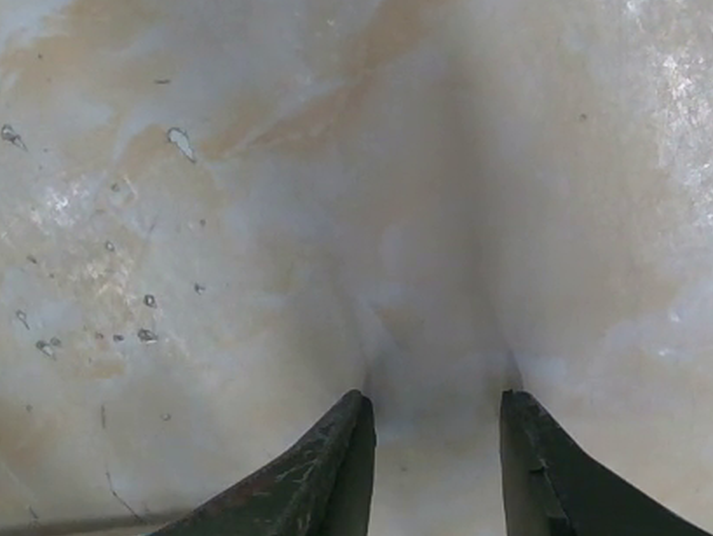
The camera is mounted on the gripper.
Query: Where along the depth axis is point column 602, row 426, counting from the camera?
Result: 14.7 centimeters
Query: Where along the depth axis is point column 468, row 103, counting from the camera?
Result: 12.9 centimeters
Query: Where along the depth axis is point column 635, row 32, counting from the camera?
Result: 12.0 centimeters
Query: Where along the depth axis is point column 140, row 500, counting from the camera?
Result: 16.8 centimeters
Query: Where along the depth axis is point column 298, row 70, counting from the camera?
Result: 13.1 centimeters
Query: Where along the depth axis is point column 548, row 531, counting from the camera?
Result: 7.9 centimeters
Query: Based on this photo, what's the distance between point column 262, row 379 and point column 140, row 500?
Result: 4.2 centimeters
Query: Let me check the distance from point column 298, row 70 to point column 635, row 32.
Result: 5.6 centimeters
